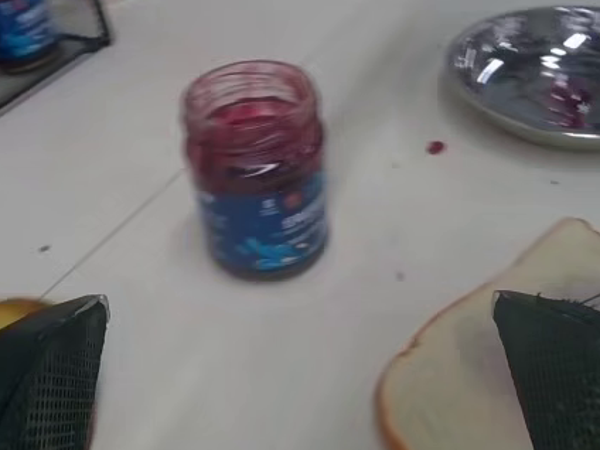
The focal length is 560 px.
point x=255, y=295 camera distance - 0.244 m.
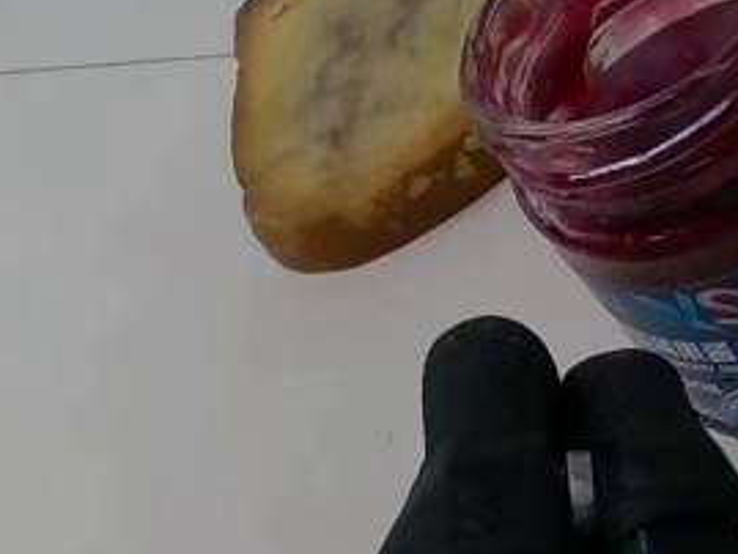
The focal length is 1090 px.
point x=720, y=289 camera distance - 0.138 m.
